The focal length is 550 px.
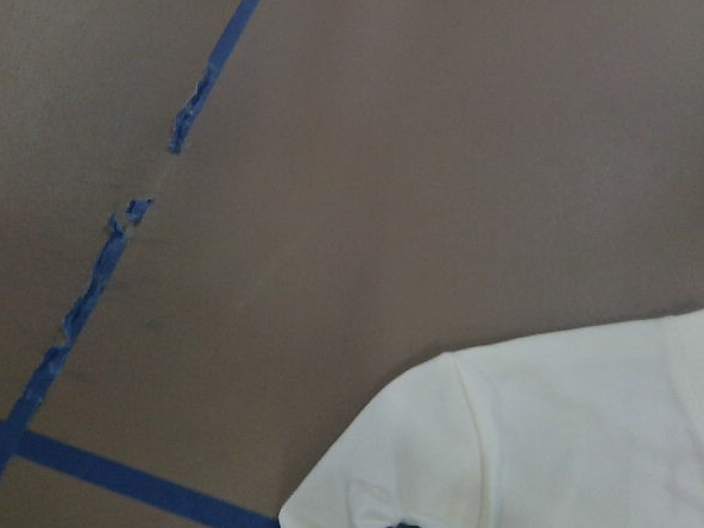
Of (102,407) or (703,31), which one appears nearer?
(102,407)

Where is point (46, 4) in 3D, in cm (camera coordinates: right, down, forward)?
(-17.4, -14.9, 31.5)

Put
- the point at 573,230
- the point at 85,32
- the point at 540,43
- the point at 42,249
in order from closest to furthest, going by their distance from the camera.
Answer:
the point at 42,249, the point at 573,230, the point at 85,32, the point at 540,43

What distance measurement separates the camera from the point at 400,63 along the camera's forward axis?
0.32 meters

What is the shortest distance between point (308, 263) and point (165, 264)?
6.6 cm

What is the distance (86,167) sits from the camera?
0.28 metres

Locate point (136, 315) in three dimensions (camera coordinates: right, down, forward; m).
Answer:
(-0.096, 0.023, 0.248)

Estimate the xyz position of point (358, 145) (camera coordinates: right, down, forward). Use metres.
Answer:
(0.003, -0.063, 0.293)

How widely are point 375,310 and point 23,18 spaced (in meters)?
0.26

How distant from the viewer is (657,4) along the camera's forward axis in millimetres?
351

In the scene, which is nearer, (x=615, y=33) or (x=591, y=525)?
(x=591, y=525)

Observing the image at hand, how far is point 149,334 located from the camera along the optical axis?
0.24 m

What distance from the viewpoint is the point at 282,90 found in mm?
303

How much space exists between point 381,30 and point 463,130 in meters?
0.08

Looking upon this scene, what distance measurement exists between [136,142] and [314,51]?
111mm

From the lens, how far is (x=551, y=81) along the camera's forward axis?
1.049 ft

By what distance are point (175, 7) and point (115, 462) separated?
0.25m

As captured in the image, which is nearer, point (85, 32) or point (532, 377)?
point (532, 377)

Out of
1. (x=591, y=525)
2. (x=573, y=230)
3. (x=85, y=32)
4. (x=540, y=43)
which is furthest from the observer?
(x=540, y=43)

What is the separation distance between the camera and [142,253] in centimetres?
26.0

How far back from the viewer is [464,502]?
0.738ft

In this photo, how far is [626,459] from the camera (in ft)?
0.78

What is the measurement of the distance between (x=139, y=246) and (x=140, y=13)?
0.15 metres
